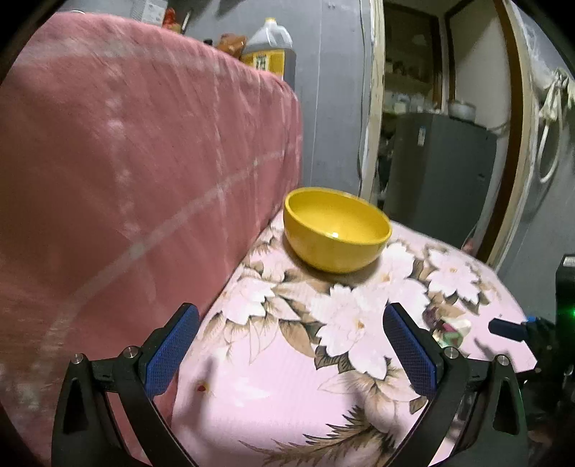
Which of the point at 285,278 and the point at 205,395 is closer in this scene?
the point at 205,395

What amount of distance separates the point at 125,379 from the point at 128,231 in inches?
2.78

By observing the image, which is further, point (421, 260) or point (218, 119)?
point (421, 260)

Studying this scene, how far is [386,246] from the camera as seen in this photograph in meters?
0.298

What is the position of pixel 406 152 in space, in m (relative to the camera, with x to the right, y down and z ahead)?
(0.678, -0.513, 1.064)

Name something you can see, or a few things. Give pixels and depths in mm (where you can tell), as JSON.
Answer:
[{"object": "yellow bowl", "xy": [336, 230]}, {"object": "pink checked cloth", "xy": [126, 162], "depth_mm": 77}]

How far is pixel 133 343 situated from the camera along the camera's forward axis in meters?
0.097

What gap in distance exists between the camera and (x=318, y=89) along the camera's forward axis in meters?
0.522

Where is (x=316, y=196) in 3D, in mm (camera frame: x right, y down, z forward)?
(39, -66, 310)

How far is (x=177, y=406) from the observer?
0.116m

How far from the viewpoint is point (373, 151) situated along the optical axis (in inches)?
23.34

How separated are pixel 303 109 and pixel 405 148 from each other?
0.837m

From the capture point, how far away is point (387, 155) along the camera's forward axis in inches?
53.93

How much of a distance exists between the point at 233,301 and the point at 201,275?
3.9 centimetres

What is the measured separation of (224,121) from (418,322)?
0.926 ft

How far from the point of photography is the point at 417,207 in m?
0.978

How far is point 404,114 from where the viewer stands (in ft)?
3.397

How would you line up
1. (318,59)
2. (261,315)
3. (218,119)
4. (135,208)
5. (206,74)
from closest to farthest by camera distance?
(135,208) → (206,74) → (218,119) → (261,315) → (318,59)
